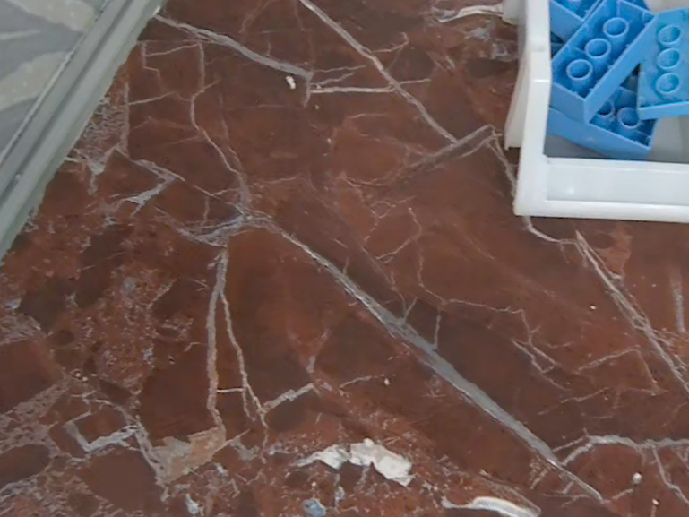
Tell me the distance between the point at 116,186 and the point at 404,23.
1) 7.7 inches 2) 29.1 inches 3) 14.9 inches
1
How far apart are the point at 383,181 and the point at 632,471 in real space, point to point?
1) 3.6 inches 2) 7.7 inches
2
Estimate the distance between the camera and the point at 383,181.
1) 7.8 inches 2) 13.7 inches
2
